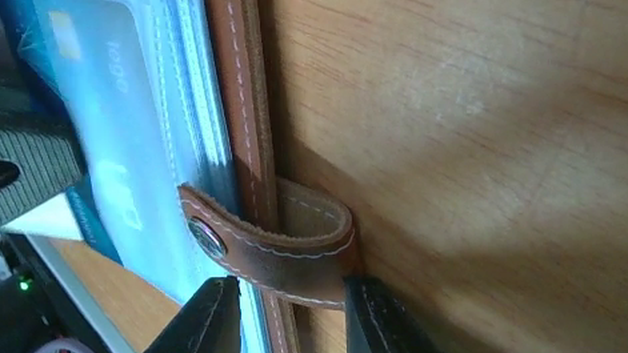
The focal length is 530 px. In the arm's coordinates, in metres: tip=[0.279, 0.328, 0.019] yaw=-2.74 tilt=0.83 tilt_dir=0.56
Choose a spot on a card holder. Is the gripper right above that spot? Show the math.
Card holder: pixel (240, 56)
Where the gripper would land: (292, 304)
Offset right in the image: about -0.016 m
Offset up in the image: about 0.042 m
Image right, in the arm's axes = (cos(yaw), sin(yaw)) = (cos(-2.74), sin(-2.74)) = (-0.920, -0.391)
Image up, in the arm's axes = (-sin(yaw), cos(yaw)) = (0.391, -0.920)
Move = offset right * image right + offset up * image up = -0.016 * (-0.920, -0.391) + 0.042 * (0.391, -0.920) = (0.031, -0.032) m
Goal = tip + move = (0.279, 0.328) + (0.031, -0.032) = (0.310, 0.296) m
Distance to move = sqrt(0.031^2 + (-0.032)^2) = 0.045 m
Lined up (within 0.02 m)? 0.045 >= 0.02, so no
